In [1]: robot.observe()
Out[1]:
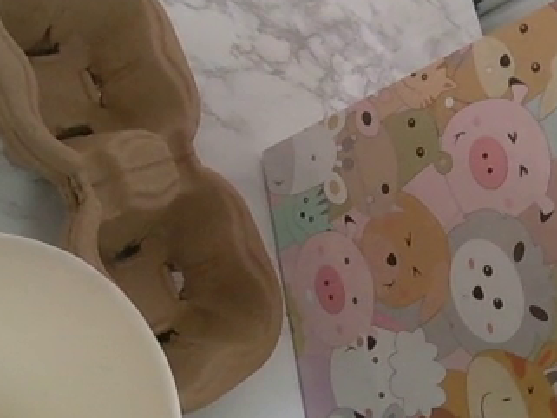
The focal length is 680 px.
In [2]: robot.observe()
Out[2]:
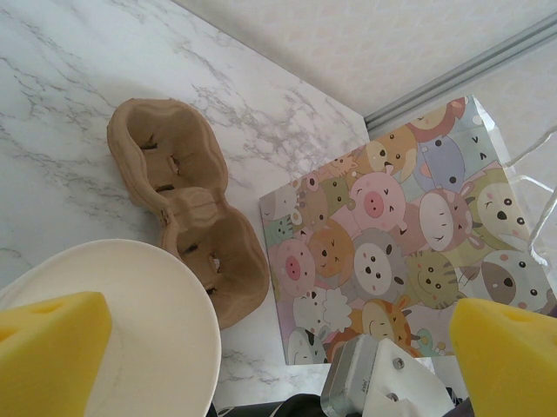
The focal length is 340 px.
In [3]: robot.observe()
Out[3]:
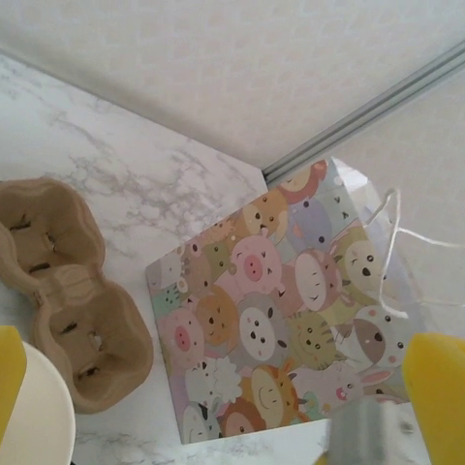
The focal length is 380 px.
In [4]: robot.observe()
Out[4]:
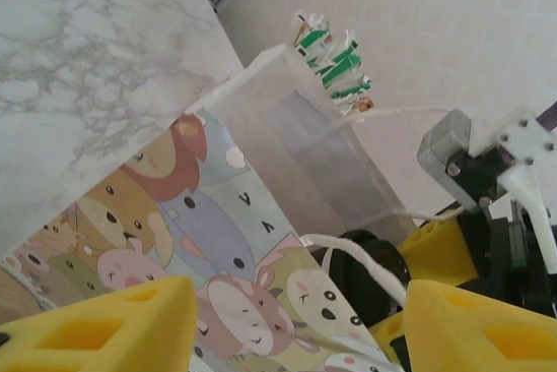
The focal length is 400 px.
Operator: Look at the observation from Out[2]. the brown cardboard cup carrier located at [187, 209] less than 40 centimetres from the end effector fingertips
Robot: Yes.
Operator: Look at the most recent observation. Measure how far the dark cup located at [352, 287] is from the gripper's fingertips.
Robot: Around 13.9 centimetres.
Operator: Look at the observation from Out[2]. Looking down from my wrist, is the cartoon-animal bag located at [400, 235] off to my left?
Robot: No.
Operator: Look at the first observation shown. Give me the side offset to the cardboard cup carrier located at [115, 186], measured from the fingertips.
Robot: 8.6 centimetres to the left.
